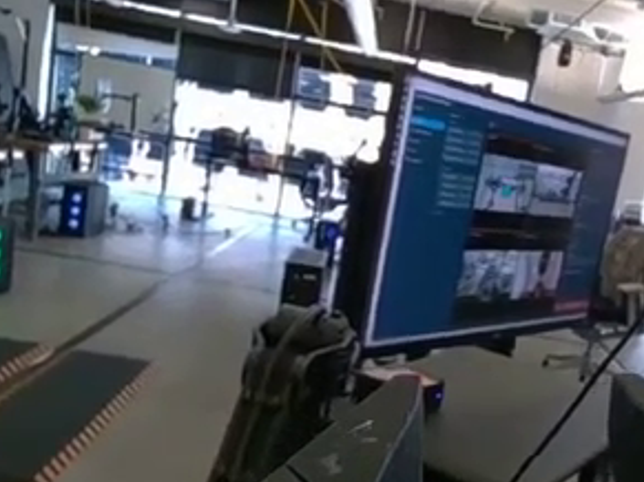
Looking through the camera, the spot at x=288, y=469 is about seven centimetres away.
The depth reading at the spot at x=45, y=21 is six hundred twenty-two centimetres.
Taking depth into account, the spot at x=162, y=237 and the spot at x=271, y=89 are one hundred fifty-eight centimetres apart.
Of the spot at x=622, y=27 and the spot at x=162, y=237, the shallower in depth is the spot at x=622, y=27.
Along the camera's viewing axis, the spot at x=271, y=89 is six hundred twenty-six centimetres out.
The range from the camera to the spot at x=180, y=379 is three hundred ninety-two centimetres.
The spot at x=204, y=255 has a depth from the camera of six hundred thirty-nine centimetres.
